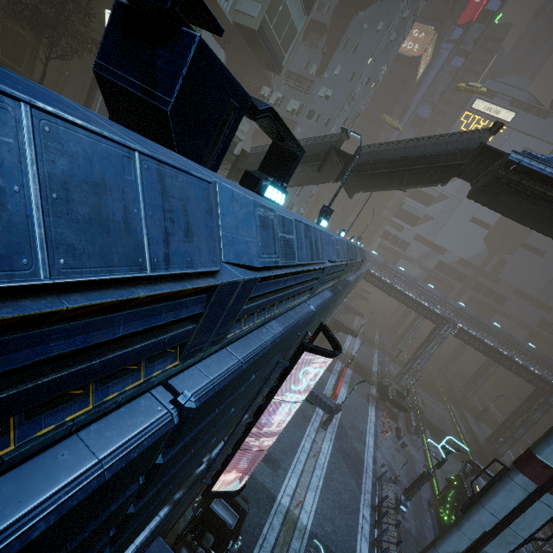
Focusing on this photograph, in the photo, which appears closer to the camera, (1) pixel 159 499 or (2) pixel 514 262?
(1) pixel 159 499

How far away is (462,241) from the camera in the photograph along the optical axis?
229ft

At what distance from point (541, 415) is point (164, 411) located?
48.3m

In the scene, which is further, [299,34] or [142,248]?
[299,34]

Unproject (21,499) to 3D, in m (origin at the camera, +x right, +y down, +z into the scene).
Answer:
(-1.60, 1.40, 1.73)

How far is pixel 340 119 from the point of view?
124 ft

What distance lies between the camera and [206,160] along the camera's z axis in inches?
201

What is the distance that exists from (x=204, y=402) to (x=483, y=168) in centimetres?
1858

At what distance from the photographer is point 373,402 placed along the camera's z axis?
3156 centimetres

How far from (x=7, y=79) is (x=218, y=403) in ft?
12.9

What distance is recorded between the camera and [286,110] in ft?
127

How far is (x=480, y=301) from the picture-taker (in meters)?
69.2

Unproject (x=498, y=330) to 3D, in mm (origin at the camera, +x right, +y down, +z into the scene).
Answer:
(37871, 9192, 47062)

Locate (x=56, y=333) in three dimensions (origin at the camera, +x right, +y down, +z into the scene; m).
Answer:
(-1.26, 0.32, 1.58)

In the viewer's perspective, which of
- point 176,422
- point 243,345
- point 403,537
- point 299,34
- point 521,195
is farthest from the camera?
point 299,34

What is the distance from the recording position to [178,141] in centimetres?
430

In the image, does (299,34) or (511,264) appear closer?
(299,34)

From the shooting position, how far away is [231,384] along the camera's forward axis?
406cm

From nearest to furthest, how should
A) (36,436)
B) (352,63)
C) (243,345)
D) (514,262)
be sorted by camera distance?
(36,436) < (243,345) < (352,63) < (514,262)

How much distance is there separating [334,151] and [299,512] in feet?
68.2

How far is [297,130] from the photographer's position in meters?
38.1

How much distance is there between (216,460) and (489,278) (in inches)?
3306

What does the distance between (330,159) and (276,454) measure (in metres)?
19.1
